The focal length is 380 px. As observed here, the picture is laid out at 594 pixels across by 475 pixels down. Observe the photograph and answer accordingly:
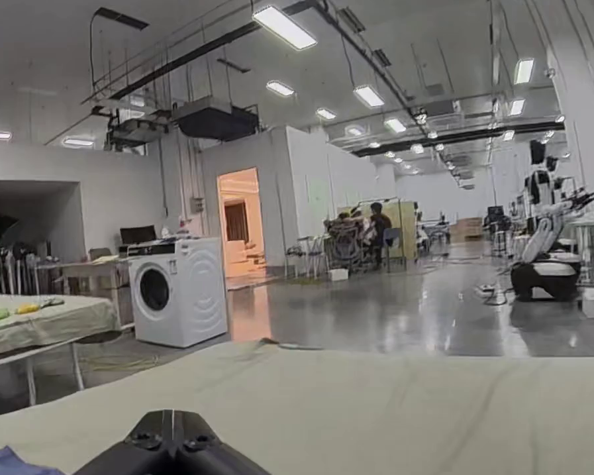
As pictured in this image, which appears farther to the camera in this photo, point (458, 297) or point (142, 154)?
point (142, 154)

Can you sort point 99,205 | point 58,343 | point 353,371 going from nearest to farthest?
point 353,371, point 58,343, point 99,205

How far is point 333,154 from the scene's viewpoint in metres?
8.617

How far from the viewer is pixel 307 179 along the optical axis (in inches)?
316.46

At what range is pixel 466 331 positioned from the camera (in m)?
2.948

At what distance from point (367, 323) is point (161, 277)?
6.391 ft

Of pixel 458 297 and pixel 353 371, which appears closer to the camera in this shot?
pixel 353 371

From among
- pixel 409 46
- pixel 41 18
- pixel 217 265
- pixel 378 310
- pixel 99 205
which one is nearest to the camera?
pixel 217 265

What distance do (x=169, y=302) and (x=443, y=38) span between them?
806.1cm

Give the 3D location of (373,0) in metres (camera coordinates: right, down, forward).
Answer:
(1.827, -4.578, 6.640)

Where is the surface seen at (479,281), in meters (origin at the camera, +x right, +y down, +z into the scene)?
(2.647, 0.570, 5.121)

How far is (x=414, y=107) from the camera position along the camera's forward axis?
29.087ft

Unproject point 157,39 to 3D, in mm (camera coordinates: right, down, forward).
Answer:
(-2643, -4245, 6887)

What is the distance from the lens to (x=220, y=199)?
8.403 meters

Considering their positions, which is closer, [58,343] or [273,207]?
[58,343]

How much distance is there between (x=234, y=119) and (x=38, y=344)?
6919mm

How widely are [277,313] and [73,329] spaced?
2998 millimetres

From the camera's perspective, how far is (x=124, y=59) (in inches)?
280.38

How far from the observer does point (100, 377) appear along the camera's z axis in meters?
2.005

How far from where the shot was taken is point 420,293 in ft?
15.835

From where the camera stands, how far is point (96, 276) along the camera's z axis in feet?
10.204

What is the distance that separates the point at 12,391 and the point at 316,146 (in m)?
7.662

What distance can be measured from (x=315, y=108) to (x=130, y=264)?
7292 millimetres
